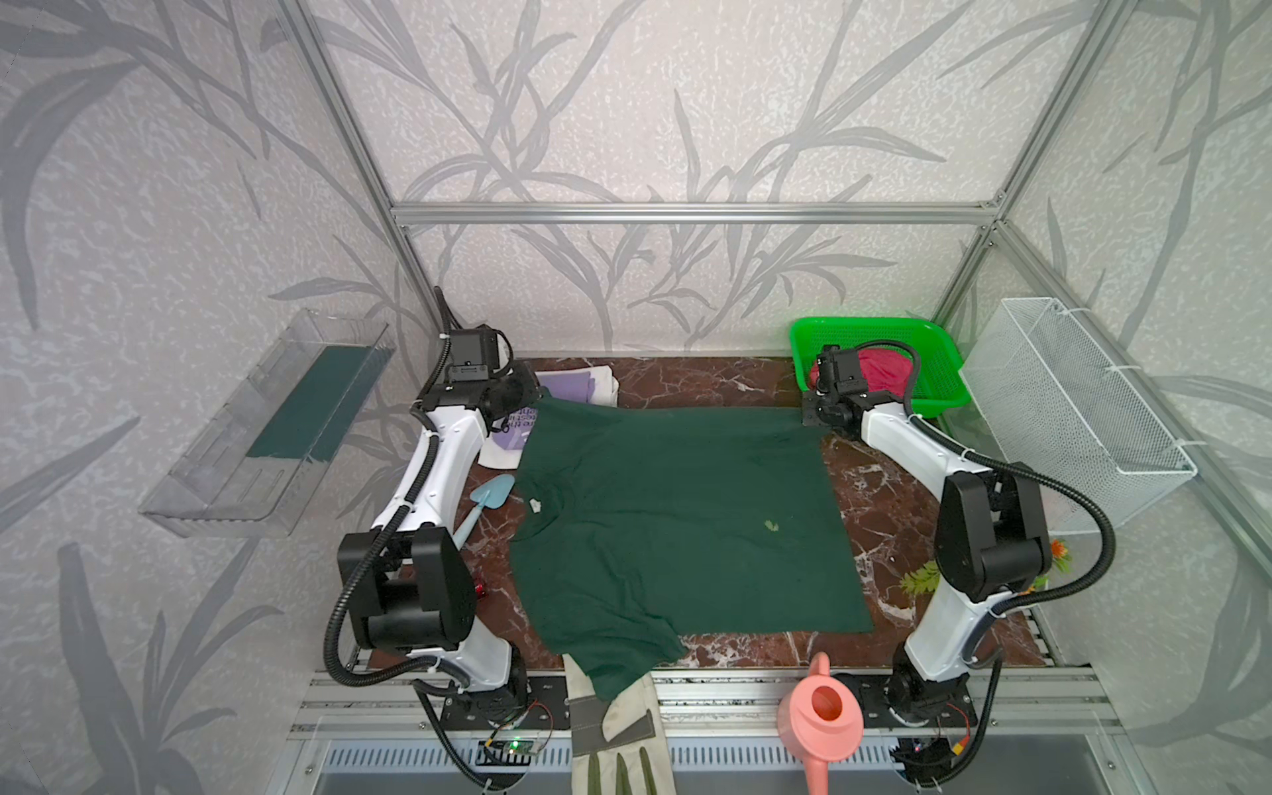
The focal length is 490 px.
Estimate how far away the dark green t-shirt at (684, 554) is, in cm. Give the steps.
Physical span ~ 63.0 cm
Endpoints: (523, 597), (845, 510)
Span in the image = sqrt((845 - 523)**2 + (597 - 510)**2) = 334 px
Distance = focal length * physical span / span in the image = 490 * 63.0 / 334 = 92.4 cm
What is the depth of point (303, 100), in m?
0.762
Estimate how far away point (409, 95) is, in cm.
82.4
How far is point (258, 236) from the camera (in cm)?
68.4
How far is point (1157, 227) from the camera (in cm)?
68.8
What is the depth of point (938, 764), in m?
0.712
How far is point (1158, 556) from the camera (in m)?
0.680
